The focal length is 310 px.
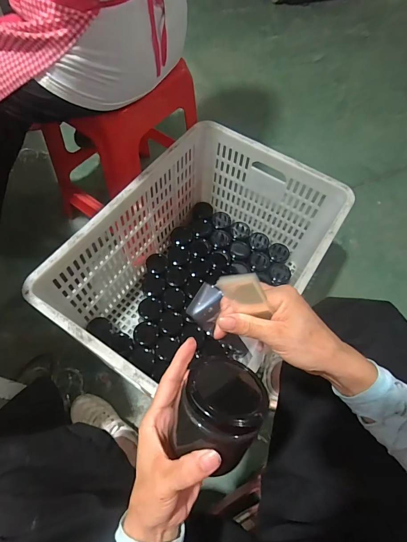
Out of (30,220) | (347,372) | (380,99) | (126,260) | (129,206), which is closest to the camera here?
(347,372)

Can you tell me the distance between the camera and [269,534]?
1.269 feet

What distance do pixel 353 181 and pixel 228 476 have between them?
1067 millimetres

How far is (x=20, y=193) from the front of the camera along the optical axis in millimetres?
1151

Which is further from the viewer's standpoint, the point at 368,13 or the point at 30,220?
the point at 368,13

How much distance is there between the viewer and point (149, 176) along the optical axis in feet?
2.25

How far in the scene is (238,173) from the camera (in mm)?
840

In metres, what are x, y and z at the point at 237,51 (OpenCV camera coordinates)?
(0.147, -0.961, 1.356)

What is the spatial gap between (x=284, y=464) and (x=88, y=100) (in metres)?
0.69

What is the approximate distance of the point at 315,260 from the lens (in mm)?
609

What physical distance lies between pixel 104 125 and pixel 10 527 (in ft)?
2.09

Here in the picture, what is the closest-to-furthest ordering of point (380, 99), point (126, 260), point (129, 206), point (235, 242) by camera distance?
1. point (129, 206)
2. point (126, 260)
3. point (235, 242)
4. point (380, 99)

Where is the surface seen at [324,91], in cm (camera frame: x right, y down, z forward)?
(52.4, -78.0, 134.4)

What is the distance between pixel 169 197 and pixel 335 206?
1.379 ft

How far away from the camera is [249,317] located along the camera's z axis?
0.915ft

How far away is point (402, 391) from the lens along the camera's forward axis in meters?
0.27

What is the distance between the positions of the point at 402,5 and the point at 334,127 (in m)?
0.83

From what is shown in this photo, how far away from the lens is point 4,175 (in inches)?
32.45

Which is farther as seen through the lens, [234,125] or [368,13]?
[368,13]

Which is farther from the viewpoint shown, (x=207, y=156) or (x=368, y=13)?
(x=368, y=13)

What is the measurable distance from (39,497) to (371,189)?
1287 millimetres

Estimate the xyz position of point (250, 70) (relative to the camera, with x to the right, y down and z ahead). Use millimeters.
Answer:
(209, -884, 1365)

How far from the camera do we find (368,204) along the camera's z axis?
3.778ft
